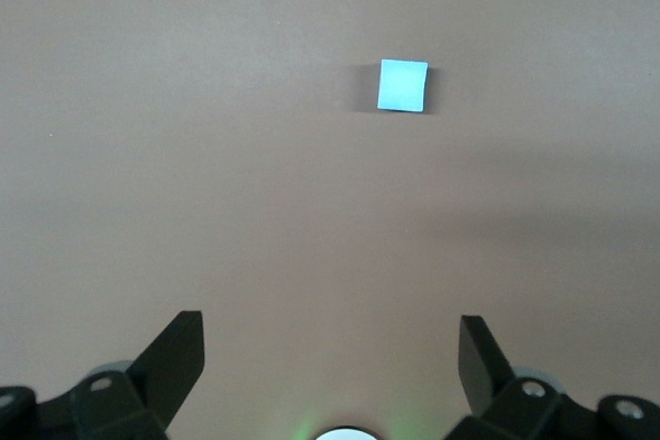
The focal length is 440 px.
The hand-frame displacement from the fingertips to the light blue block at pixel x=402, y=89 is 6.4cm right, 13.7cm up and 39.8cm forward.
